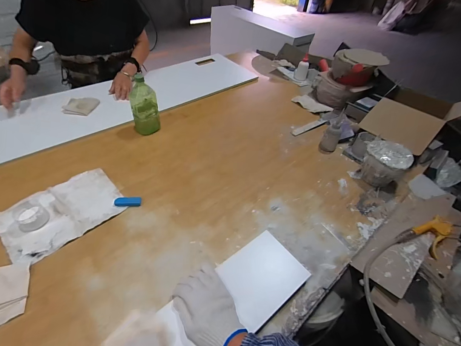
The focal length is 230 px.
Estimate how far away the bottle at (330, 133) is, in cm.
88.0
